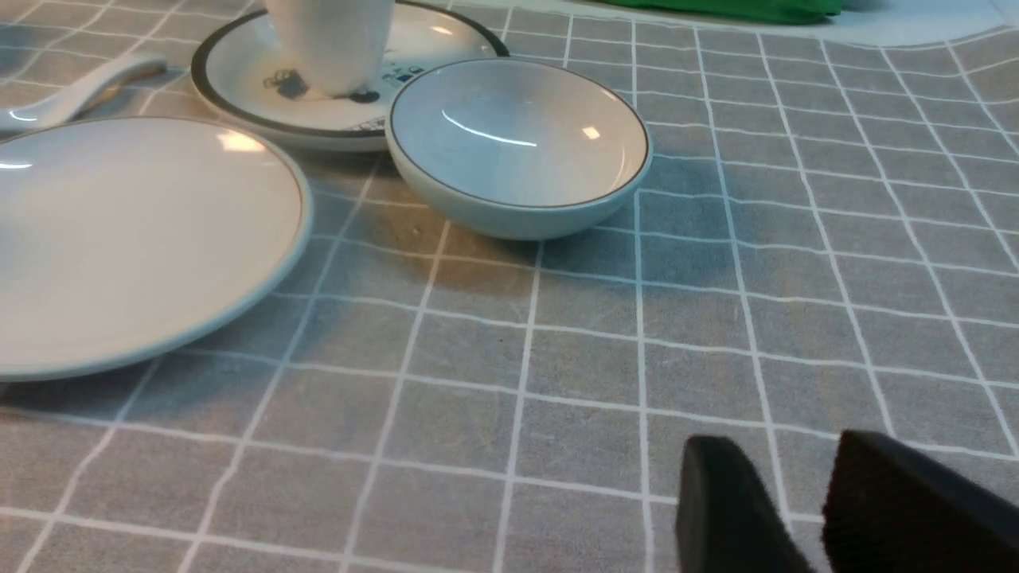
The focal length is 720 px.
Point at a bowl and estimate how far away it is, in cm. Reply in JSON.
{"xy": [521, 150], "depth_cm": 39.2}
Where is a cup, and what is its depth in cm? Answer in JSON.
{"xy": [330, 30], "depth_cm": 40.1}
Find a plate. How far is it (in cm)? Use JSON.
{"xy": [157, 208], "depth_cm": 34.7}
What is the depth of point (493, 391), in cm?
28.6
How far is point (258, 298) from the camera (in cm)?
29.2
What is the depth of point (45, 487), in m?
0.243
